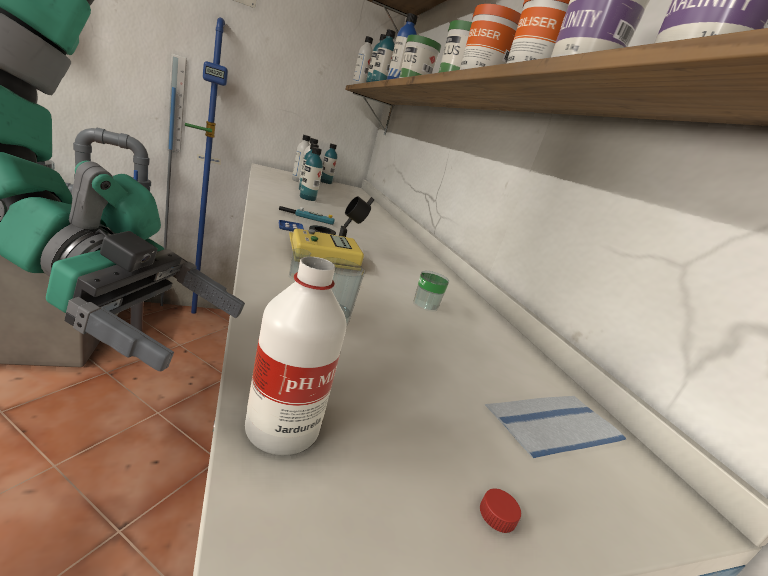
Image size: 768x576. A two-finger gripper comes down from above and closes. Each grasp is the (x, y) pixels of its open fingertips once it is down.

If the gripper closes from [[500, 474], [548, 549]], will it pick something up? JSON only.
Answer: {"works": false, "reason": "misses"}

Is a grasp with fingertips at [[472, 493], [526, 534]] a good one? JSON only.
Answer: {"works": true}

